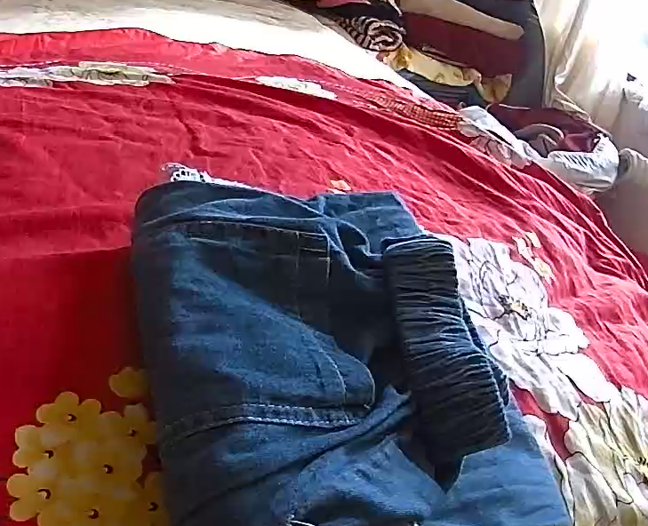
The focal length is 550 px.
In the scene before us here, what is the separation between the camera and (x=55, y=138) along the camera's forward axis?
14.00 inches

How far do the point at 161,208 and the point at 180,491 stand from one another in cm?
13.5

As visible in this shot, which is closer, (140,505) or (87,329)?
(140,505)

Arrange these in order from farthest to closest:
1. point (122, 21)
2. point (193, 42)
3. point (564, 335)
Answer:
1. point (122, 21)
2. point (193, 42)
3. point (564, 335)

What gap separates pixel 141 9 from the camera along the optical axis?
1088 mm

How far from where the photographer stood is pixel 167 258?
0.214 metres

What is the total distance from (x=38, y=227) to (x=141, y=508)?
17.1cm

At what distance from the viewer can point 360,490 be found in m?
0.149

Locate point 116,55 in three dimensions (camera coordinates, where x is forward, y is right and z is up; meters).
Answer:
(0.611, -0.234, 0.268)

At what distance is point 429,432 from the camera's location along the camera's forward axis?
0.193m

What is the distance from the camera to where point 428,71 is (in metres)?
1.827

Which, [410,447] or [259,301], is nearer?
[410,447]

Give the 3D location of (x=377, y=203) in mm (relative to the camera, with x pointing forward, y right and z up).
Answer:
(346, 35, 38)

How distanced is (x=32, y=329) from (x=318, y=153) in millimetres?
313

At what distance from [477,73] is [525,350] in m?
1.812

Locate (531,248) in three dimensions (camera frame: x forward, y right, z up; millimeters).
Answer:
(461, 184, 21)

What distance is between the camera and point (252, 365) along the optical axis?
0.182 m

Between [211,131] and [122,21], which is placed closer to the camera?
[211,131]

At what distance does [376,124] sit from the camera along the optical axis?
1.933 feet

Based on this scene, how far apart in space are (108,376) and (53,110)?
282 mm

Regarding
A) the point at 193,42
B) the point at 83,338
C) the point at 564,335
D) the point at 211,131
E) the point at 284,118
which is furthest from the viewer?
the point at 193,42

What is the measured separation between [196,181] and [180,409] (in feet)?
0.409

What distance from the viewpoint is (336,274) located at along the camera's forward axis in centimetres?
23.3
